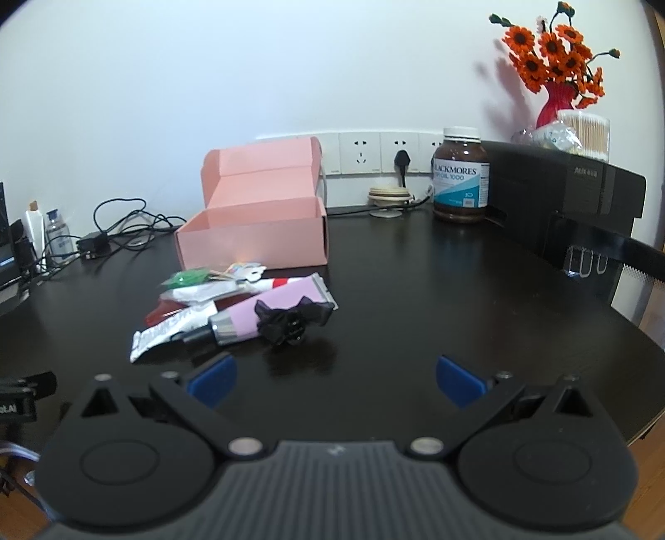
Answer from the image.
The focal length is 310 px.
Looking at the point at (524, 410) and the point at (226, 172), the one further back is the point at (226, 172).
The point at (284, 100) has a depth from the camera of 0.533m.
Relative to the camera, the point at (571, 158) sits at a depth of 0.299m.
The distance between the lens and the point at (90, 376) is 0.180m.
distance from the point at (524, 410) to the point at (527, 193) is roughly 0.447m
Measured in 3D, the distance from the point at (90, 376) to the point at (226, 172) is 0.398m.
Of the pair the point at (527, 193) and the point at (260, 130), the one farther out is the point at (260, 130).
